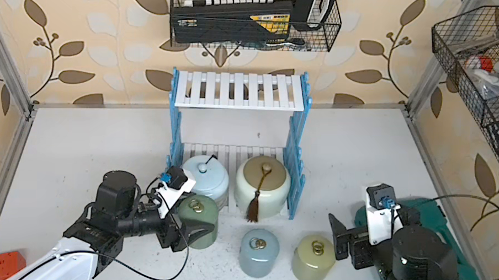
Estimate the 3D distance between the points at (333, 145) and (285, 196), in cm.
30.2
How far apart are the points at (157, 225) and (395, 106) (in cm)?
90.7
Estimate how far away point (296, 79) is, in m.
0.90
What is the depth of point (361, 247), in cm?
62.9
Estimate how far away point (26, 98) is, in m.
1.24
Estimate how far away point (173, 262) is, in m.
0.92
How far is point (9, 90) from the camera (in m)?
1.19
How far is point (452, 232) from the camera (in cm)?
94.9
